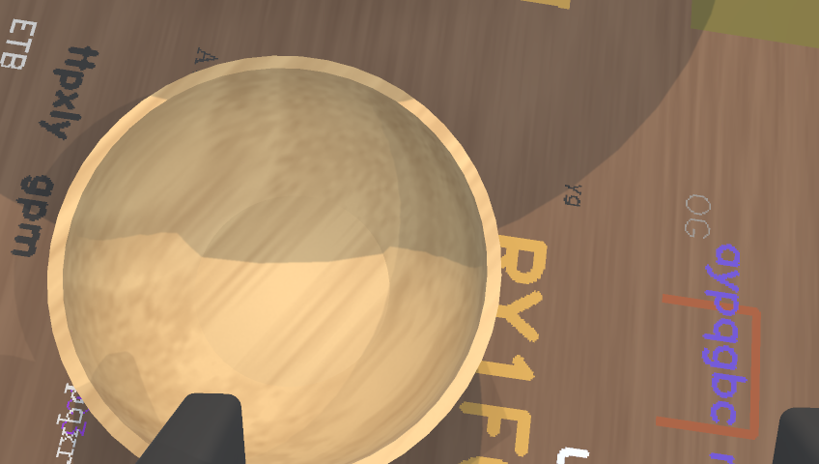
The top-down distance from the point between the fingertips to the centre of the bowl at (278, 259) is 59 mm.
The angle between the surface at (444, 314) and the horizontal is 52 degrees.
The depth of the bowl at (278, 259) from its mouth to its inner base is 34 mm.
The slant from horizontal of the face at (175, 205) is 43 degrees.
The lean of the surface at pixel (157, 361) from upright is 46 degrees.
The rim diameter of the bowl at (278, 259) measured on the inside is 91 mm.
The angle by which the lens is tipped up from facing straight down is 15 degrees.
